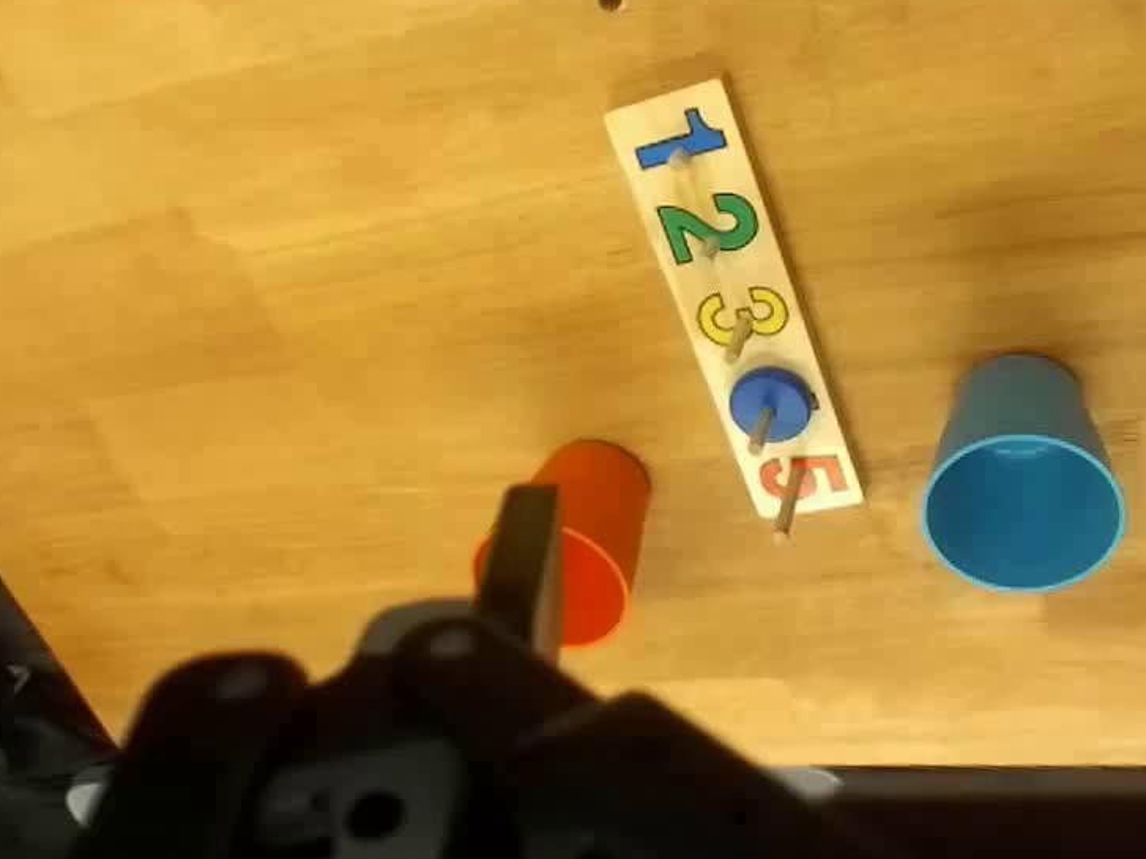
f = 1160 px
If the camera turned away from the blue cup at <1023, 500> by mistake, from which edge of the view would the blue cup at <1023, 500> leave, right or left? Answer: right
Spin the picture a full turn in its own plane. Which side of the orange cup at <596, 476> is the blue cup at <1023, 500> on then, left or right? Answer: right
